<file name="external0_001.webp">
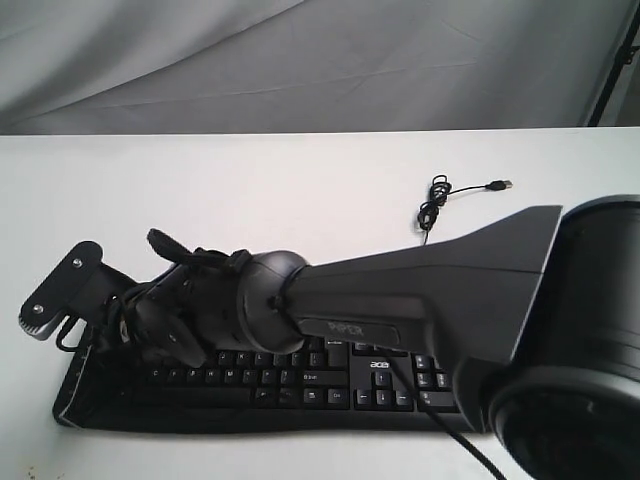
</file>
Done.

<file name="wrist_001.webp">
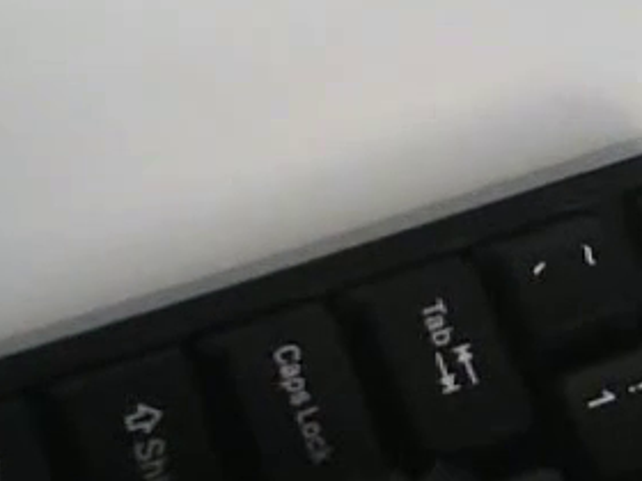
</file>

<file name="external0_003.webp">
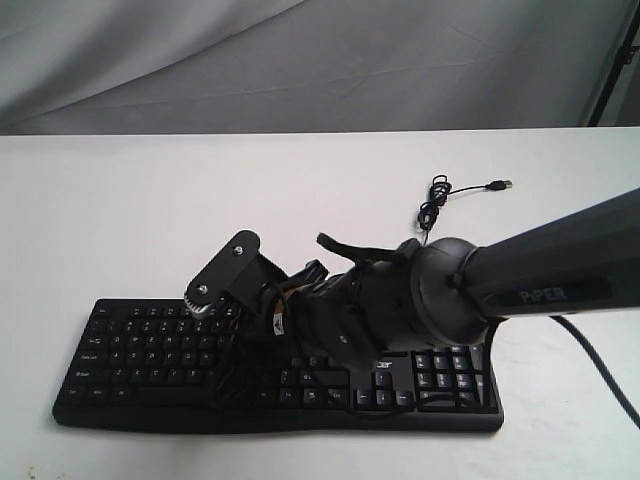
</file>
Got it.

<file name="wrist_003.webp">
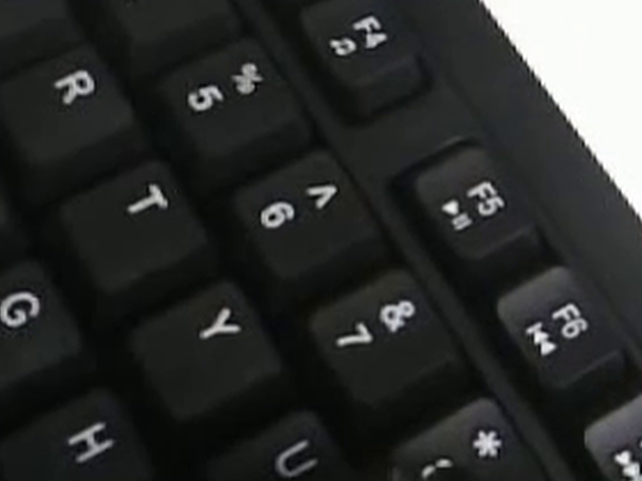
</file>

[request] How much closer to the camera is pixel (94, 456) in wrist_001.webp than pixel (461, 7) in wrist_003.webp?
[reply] 2.1 centimeters
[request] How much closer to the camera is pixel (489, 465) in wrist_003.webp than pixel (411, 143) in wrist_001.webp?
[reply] 4.5 centimeters
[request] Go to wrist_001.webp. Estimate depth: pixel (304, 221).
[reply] about 16.7 centimeters
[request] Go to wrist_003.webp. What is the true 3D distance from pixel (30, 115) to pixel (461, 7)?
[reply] about 5.9 centimeters
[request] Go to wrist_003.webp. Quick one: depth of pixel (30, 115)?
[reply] about 14.6 centimeters
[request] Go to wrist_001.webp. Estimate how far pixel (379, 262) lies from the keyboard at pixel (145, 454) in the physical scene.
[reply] about 3.9 centimeters
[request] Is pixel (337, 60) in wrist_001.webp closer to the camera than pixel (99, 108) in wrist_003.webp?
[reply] no
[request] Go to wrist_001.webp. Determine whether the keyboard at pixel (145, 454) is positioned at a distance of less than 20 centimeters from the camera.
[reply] yes
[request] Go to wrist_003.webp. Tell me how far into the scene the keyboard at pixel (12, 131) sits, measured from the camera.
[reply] about 14.5 centimeters
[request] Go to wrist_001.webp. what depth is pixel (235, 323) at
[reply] about 14.4 centimeters
